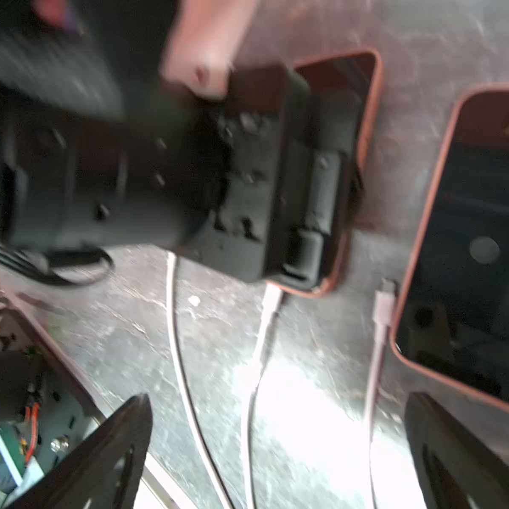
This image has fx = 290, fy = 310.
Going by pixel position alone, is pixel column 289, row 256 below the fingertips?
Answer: no
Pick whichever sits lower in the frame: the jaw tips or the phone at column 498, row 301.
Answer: the jaw tips
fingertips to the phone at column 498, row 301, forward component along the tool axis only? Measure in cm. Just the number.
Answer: 5.2
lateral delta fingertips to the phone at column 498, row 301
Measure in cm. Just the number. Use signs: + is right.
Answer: 10.8
